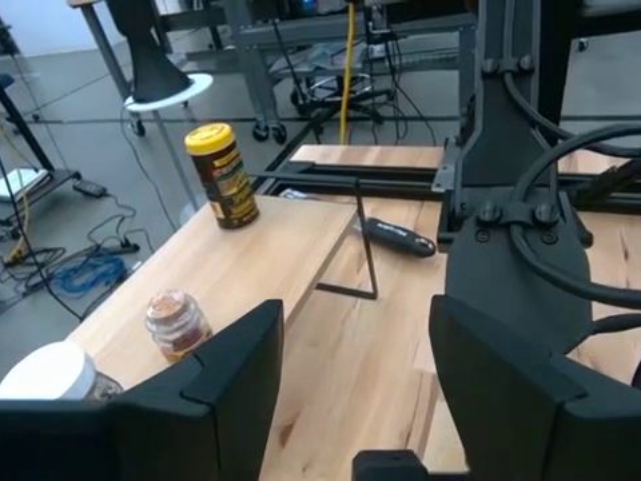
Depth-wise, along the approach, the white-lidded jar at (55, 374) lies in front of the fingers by 8.7 centimeters.
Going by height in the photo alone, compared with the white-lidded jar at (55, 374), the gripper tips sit higher.
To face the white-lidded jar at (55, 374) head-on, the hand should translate 14.7 centimeters left and 8.2 centimeters down.
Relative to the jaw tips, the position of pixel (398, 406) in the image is lower.
